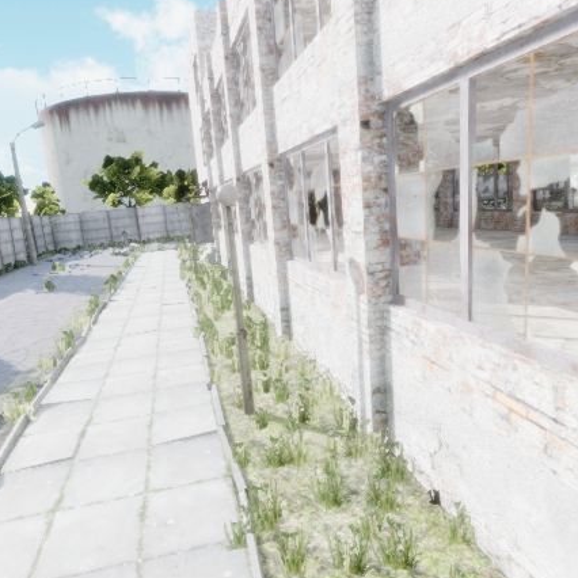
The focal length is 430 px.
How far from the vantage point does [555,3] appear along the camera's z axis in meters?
2.63

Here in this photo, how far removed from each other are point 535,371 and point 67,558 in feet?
14.6

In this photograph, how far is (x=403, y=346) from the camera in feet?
16.1

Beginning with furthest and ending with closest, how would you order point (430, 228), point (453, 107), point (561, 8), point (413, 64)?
1. point (430, 228)
2. point (453, 107)
3. point (413, 64)
4. point (561, 8)

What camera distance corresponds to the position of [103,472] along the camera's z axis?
17.6 ft

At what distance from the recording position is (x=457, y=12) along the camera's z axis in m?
3.39

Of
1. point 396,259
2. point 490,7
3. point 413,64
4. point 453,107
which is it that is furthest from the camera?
point 453,107

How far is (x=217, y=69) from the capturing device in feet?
50.4

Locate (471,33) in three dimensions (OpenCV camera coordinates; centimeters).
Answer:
(132, -188, 329)

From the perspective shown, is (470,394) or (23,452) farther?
(23,452)

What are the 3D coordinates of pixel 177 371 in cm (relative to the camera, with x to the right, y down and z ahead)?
(-229, 165, 862)

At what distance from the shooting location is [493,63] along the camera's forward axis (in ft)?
10.8

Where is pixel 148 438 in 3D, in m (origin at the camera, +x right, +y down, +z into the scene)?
(-2.05, 2.16, 6.13)

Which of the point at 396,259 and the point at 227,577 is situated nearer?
the point at 227,577

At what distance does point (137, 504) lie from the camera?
188 inches

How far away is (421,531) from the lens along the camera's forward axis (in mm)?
4269

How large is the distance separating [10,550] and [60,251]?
43.9m

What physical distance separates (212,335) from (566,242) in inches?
424

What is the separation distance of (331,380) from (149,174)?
1873 inches

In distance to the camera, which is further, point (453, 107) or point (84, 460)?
point (453, 107)

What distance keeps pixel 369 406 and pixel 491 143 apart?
43.5ft

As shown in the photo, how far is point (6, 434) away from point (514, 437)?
22.7 ft

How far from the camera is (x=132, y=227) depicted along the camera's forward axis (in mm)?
45073
